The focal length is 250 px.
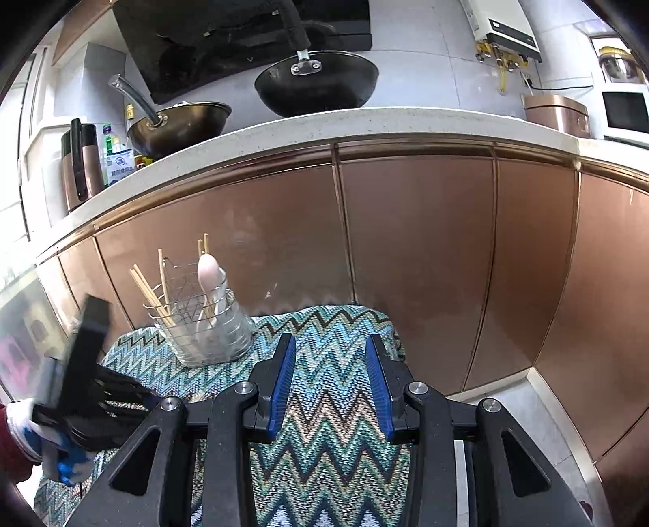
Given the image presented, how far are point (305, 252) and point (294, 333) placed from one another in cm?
13.7

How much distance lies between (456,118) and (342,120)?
19.0cm

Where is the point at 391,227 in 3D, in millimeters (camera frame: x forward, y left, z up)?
(409, -104, 82)

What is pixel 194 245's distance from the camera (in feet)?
1.34

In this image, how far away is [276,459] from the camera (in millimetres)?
212

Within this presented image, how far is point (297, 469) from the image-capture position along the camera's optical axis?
0.20 metres

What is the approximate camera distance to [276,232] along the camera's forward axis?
16.07 inches

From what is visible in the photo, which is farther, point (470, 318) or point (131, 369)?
point (470, 318)

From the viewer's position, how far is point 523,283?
46.7cm

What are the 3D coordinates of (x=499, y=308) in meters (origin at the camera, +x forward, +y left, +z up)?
(0.495, -0.403, -0.076)

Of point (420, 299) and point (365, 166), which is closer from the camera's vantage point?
point (365, 166)

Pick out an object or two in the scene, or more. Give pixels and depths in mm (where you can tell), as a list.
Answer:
- white spoon [209, 275]: 295 mm
- pale floor strip [527, 405]: 565 mm
- counter [364, 121]: 319 mm
- rice cooker [555, 111]
- holder [203, 324]: 330 mm

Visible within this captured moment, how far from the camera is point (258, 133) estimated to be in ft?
1.06

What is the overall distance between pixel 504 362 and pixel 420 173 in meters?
0.61

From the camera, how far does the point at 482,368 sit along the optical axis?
59.0cm

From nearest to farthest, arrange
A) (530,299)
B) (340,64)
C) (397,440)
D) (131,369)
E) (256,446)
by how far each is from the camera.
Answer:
(397,440) < (256,446) < (131,369) < (340,64) < (530,299)

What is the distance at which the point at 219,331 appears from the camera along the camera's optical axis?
0.34 meters

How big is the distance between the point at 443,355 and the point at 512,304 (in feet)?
0.71
